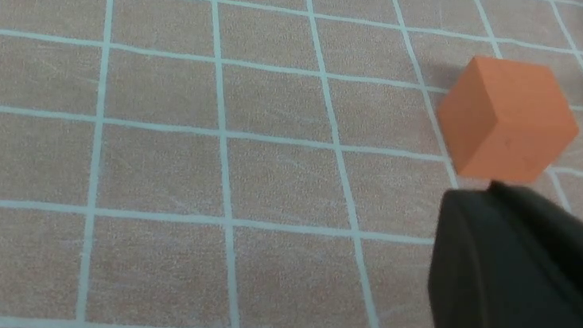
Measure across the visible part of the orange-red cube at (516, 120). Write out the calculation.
Real size ~ 5.9 cm
Edges: (438, 114), (578, 126)
Size in the image = sqrt((578 - 438)**2 + (126 - 114)**2) = 141 px
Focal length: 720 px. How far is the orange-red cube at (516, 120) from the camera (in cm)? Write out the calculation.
Depth = focal length * real size / size in the image = 720 * 5.9 / 141 = 30.1 cm
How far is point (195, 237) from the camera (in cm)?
26.7
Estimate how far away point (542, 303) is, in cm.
8.6
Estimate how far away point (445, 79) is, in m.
0.368
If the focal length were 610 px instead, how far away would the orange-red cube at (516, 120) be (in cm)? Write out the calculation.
Depth = focal length * real size / size in the image = 610 * 5.9 / 141 = 25.5 cm
